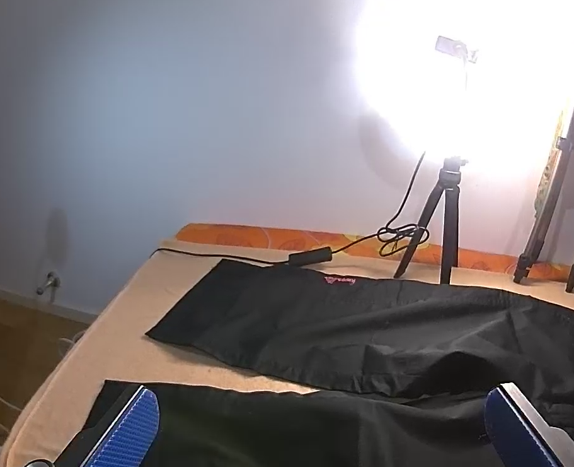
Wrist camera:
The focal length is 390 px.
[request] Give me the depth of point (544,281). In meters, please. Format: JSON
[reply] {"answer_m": 0.55}
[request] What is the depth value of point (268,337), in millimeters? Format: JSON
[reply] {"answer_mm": 439}
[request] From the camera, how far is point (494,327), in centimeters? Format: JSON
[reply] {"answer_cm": 43}
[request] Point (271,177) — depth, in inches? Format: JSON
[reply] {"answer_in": 27}
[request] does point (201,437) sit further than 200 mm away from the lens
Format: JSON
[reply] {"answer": true}
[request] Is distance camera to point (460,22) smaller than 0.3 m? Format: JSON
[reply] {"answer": false}
